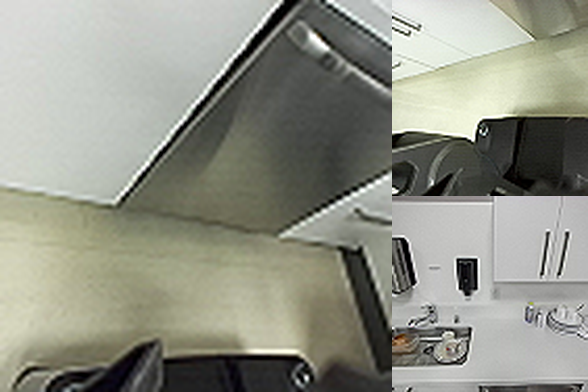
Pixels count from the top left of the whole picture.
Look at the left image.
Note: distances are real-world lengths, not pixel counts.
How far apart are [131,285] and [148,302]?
0.224ft

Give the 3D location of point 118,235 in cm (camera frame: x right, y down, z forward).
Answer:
(-23.0, 11.9, 114.8)

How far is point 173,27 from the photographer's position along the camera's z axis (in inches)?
23.46

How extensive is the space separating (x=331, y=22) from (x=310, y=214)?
77.3cm

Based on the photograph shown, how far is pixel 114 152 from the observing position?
867 millimetres

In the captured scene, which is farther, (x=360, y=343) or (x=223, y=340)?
(x=360, y=343)

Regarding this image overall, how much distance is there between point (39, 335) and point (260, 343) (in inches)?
26.91

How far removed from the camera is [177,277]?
3.889ft

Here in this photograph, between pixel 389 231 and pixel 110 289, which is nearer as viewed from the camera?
pixel 110 289

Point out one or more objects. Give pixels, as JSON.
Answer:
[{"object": "dishwasher", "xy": [302, 148]}]

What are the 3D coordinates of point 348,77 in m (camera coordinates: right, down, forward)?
(0.252, -0.197, 0.615)

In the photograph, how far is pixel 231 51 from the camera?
0.64 m

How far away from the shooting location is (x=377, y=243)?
1.52 metres

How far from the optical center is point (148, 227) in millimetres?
1218

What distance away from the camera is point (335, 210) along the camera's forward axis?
1.23m

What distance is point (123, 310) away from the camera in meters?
1.04

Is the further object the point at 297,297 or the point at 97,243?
the point at 297,297

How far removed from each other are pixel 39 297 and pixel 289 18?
83.5cm
